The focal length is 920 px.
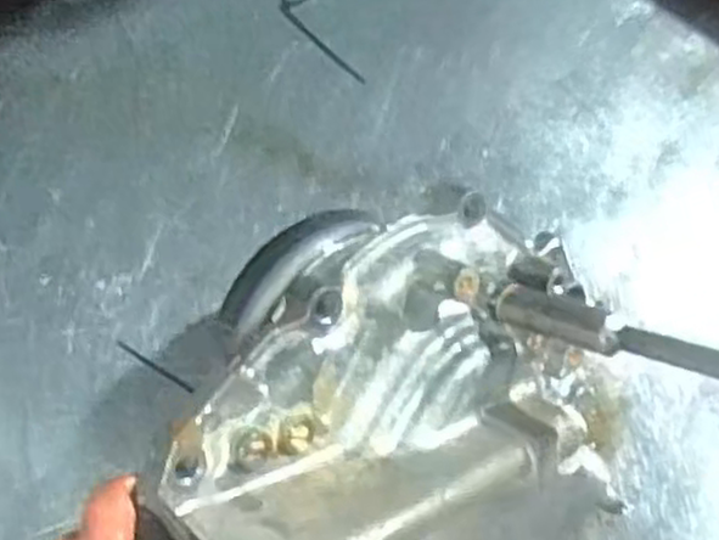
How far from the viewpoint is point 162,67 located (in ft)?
1.981

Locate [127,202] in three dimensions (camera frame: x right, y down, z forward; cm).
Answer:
(-14.3, -4.2, 56.8)

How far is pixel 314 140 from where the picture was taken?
0.583 m

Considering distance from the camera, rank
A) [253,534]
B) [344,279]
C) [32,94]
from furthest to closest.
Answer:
[32,94]
[344,279]
[253,534]

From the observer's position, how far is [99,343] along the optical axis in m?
0.532

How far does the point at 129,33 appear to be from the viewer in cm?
61.3

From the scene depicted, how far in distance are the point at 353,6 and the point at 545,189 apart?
7.21 inches

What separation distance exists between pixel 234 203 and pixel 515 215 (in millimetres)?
173

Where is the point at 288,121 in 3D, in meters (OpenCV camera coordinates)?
(-0.045, -0.096, 0.589)

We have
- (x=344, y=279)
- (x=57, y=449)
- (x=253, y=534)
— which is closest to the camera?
(x=253, y=534)

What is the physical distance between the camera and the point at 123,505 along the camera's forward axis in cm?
32.6

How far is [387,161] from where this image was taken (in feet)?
1.886

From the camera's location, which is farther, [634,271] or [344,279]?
[634,271]

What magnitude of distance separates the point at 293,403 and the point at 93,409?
216 mm

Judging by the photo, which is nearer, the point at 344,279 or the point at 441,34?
the point at 344,279

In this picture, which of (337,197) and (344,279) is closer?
(344,279)

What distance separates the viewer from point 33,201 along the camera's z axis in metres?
0.564

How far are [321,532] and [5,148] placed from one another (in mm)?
368

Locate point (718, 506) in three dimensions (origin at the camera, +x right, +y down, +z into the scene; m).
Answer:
(0.194, 0.128, 0.495)

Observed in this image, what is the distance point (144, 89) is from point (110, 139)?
0.041 metres

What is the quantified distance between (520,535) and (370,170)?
253 millimetres

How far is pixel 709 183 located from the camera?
1.891 ft

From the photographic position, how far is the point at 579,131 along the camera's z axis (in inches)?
22.76
